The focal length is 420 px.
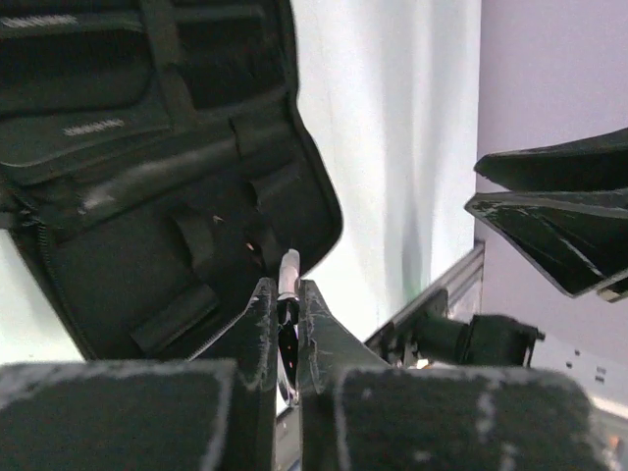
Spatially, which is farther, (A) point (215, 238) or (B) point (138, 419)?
(A) point (215, 238)

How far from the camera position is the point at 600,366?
47.0cm

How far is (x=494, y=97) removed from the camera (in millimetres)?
739

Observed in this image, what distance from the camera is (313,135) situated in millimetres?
372

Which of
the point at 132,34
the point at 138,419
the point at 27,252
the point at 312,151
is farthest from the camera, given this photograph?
the point at 312,151

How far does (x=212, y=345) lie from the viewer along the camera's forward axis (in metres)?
0.086

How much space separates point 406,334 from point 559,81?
0.472m

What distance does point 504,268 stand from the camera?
32.35 inches

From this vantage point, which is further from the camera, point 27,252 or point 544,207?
point 544,207

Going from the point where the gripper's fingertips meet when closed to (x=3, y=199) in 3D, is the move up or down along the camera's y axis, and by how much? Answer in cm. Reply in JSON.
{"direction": "up", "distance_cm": 3.5}

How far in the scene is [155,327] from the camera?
0.748ft

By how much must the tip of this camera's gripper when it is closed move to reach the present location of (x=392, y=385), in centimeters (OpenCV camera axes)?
(1.4, -0.8, -11.6)

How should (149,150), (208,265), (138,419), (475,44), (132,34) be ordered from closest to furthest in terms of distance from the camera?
(138,419) < (132,34) < (149,150) < (208,265) < (475,44)

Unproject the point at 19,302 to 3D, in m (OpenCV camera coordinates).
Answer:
(-0.145, 0.033, 0.199)

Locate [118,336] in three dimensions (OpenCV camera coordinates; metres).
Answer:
(-0.103, 0.053, 0.216)

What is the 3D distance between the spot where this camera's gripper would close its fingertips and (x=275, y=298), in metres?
0.029

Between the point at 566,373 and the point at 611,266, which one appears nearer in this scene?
the point at 611,266

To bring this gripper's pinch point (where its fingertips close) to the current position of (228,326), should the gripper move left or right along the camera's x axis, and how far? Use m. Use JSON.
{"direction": "left", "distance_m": 0.044}

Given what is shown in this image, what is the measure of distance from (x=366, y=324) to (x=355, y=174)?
175 mm

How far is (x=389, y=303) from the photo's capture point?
1.743 feet

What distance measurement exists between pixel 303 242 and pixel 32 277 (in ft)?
0.592

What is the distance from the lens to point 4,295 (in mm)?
194

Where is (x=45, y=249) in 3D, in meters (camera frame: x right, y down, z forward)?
(-0.127, 0.007, 0.193)

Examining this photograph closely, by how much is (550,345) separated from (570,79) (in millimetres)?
429

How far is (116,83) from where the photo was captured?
0.213 metres

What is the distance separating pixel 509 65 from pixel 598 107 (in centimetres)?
14.9

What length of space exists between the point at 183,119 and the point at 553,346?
468 mm
